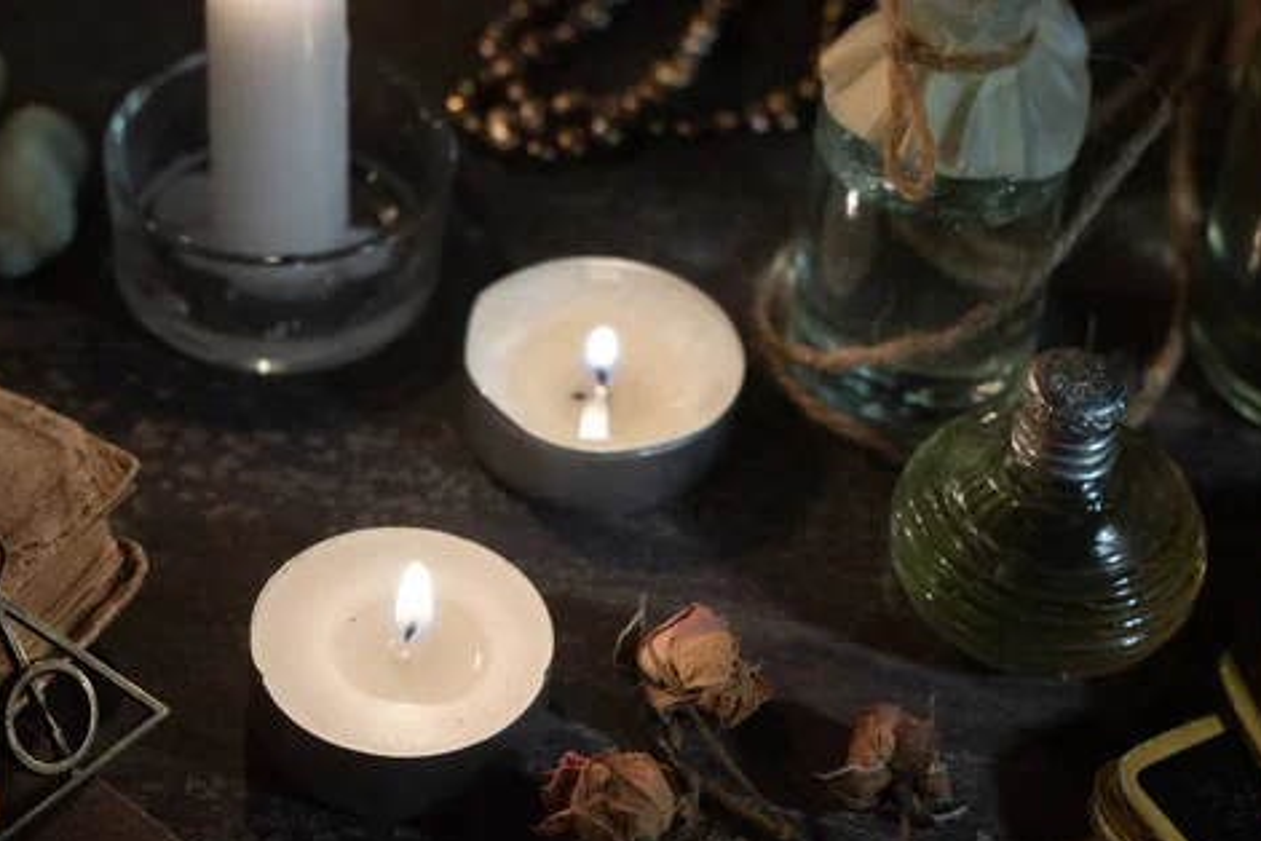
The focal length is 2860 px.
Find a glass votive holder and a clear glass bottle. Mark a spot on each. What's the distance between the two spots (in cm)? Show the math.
Glass votive holder: pixel (277, 285), depth ≈ 40.2 cm
Clear glass bottle: pixel (1050, 528), depth ≈ 37.1 cm
Gap in the image plane ≈ 10.9 cm
Depth gap = 40.2 - 37.1 = 3.1 cm
Distance = √(gap in the image plane² + depth gap²) = √(10.9² + 3.1²) = 11.3 cm
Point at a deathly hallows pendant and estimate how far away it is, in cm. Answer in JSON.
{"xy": [49, 713], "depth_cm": 34.8}
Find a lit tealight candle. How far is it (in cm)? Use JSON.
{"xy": [397, 665], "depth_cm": 36.6}
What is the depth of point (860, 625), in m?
0.385
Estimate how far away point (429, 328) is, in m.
0.417
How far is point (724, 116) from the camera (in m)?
0.449
